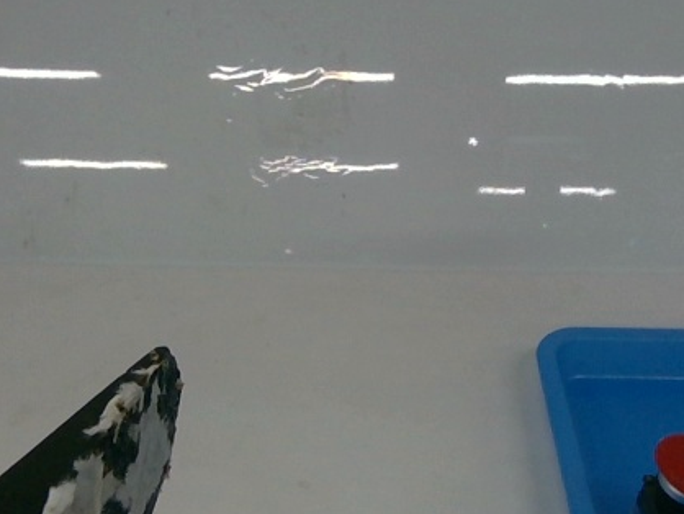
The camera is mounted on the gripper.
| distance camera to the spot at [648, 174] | 23.6 in |
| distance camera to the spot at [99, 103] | 25.3 in |
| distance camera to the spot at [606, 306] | 22.2 in |
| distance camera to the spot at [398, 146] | 24.4 in |
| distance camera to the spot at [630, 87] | 23.0 in |
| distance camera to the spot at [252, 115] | 24.8 in |
